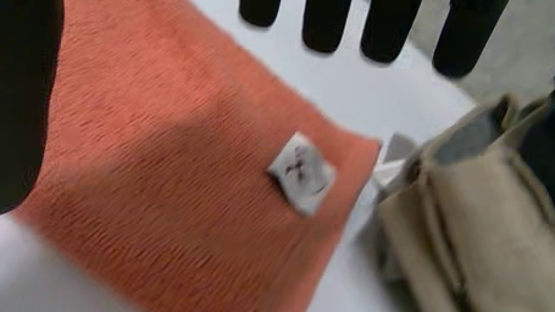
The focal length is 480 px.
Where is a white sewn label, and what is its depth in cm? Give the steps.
Position in the image: (300, 170)
Edges: (282, 151), (323, 198)
Size in pixels = sqrt((323 - 282)^2 + (198 - 151)^2) = 62 px
Actual size ≈ 3.4 cm
Distance = focal length * actual size / size in pixels = 480 * 3.4 / 62 = 26.3 cm
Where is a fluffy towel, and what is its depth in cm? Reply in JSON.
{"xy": [154, 194], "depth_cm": 20.6}
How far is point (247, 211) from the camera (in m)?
0.228
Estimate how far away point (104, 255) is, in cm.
17.6
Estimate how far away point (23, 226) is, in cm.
16.7
